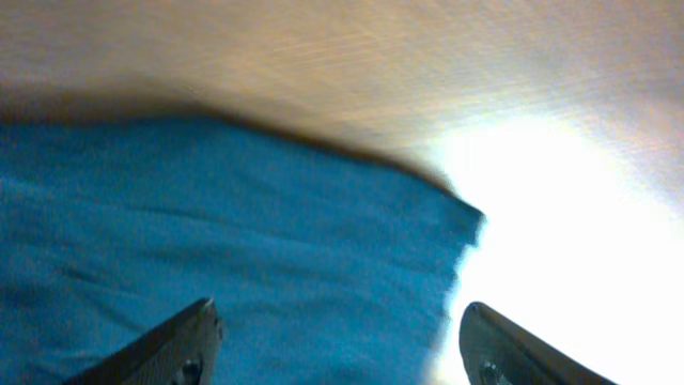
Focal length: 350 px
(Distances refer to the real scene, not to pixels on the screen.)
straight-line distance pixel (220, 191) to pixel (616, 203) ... 255 mm
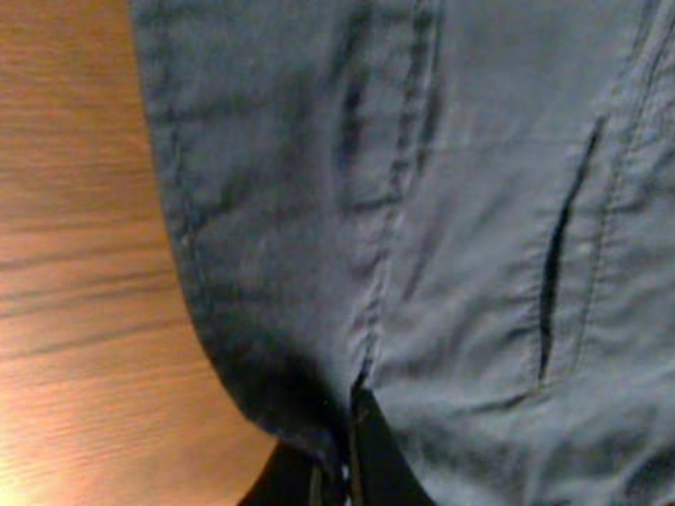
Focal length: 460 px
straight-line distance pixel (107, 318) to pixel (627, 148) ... 159 mm
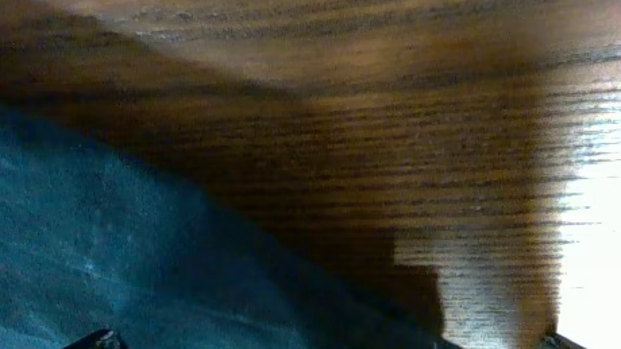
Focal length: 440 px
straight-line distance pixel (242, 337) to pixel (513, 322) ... 62 mm
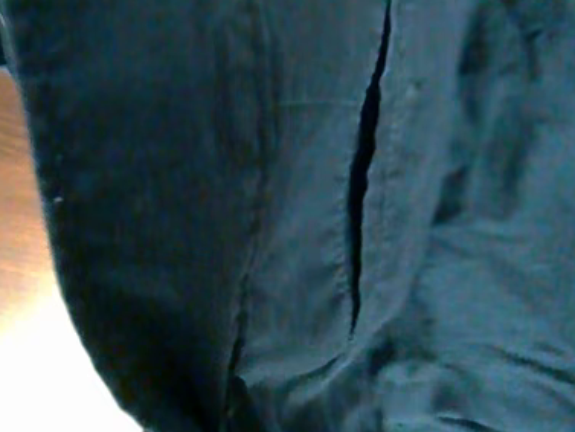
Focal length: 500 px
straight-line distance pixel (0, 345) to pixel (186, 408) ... 441 mm
